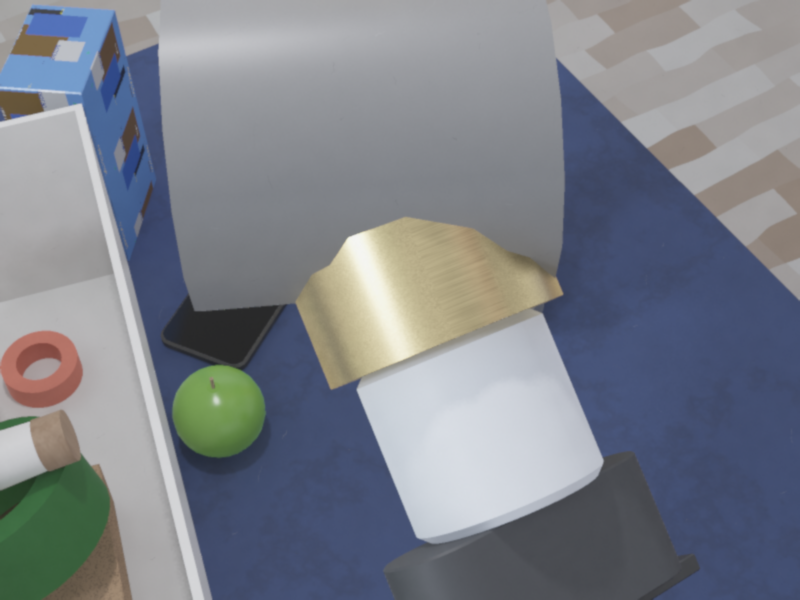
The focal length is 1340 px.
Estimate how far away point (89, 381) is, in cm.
95.0
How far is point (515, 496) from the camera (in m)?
0.387
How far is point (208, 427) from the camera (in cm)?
87.1
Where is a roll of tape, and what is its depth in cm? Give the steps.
Location: (49, 385)
Edges: (6, 384), (77, 353)
Size in the image = sqrt((77 - 6)^2 + (384 - 353)^2) = 77 px
Actual size: about 5.2 cm
Distance from the camera = focal length * actual size / size in the image = 1340 * 5.2 / 77 = 90.5 cm
